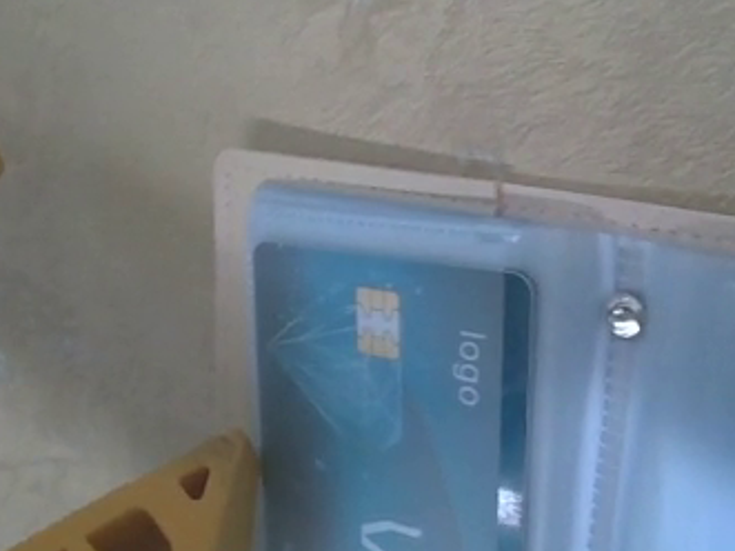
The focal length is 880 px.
<question>Estimate the true distance between the teal credit card at (x=396, y=447) and point (x=94, y=292). Reply in plain English.</question>
<answer>About 10.3 cm.</answer>
<question>Can you tell how far the teal credit card at (x=396, y=447) is from the camera? Reply in plain English.</question>
<answer>It's 14.0 cm away.</answer>
<question>Compute the norm of the vector from point (x=718, y=234) to point (x=636, y=547). Reply in plain English.</question>
<answer>About 4.6 cm.</answer>
<question>Can you tell if point (x=718, y=234) is closer to the camera than point (x=94, y=292)? Reply YES or NO.</question>
<answer>YES</answer>
<question>the depth at point (x=636, y=547)? Reply in plain English.</question>
<answer>Estimated at 12.0 cm.</answer>
<question>Tell me how far into the scene point (x=442, y=5) sits, measured from the camera. Reply in plain English.</question>
<answer>Around 13.6 cm.</answer>
<question>Compute the norm of the vector from point (x=442, y=5) to point (x=456, y=194). Reply in plain English.</question>
<answer>Straight line: 2.9 cm.</answer>
<question>what depth is point (x=7, y=21) at
Reply in plain English.</question>
<answer>Around 22.0 cm.</answer>
